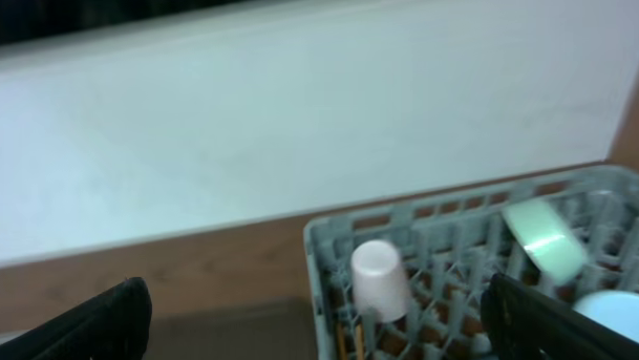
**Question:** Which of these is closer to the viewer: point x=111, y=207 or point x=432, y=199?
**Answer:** Point x=432, y=199 sits closer.

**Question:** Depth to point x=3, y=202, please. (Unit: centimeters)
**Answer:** It's about 60.8 cm away.

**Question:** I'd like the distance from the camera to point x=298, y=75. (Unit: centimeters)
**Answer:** Looks like 54.2 cm.

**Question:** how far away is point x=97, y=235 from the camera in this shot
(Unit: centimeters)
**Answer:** Approximately 66.8 cm.

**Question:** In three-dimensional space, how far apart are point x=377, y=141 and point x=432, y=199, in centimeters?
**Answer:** Estimated: 16.0 cm.

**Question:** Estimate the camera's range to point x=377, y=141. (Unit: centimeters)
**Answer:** 62.0 cm or so.

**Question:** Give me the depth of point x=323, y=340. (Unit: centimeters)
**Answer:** 35.4 cm or so.

